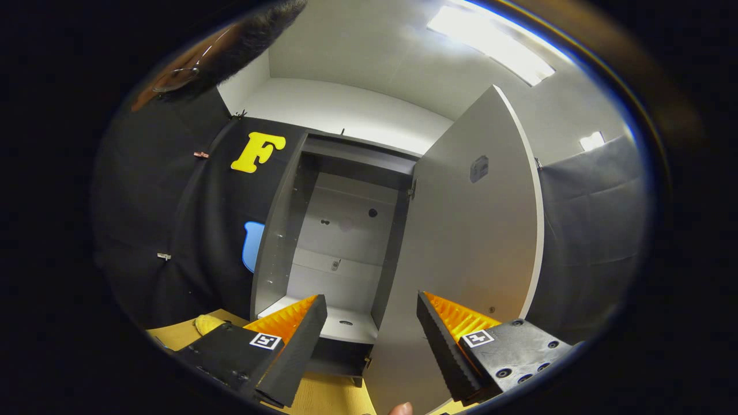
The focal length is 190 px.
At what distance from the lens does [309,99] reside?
117.2 cm

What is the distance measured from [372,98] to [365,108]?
0.24 m

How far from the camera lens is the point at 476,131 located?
235mm

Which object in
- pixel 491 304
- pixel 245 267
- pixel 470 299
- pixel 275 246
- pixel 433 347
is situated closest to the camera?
pixel 433 347

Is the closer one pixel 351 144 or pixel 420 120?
pixel 351 144

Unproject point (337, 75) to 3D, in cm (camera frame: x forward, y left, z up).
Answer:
(140.1, 34.1, 161.6)

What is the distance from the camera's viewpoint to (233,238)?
0.72 meters

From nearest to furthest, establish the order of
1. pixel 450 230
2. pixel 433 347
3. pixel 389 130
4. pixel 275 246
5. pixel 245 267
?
1. pixel 433 347
2. pixel 450 230
3. pixel 275 246
4. pixel 245 267
5. pixel 389 130

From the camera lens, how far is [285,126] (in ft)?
3.08

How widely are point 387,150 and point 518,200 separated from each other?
0.45 metres

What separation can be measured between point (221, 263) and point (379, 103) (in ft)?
6.07

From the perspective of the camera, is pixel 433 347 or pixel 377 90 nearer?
pixel 433 347

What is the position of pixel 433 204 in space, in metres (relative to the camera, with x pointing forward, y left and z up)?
(0.352, -0.125, 0.016)

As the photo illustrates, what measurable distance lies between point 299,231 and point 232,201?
1.487ft

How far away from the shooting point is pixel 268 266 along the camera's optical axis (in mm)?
434

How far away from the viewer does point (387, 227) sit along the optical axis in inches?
30.62

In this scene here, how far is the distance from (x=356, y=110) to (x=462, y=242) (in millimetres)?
1506

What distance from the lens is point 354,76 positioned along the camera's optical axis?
4.623 ft

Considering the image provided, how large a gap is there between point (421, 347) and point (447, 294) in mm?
116

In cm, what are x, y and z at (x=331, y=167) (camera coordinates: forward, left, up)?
(65.5, 14.4, 18.8)

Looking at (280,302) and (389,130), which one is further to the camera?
(389,130)

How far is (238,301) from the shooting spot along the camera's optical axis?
652mm

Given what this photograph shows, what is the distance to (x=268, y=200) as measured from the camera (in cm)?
82.3
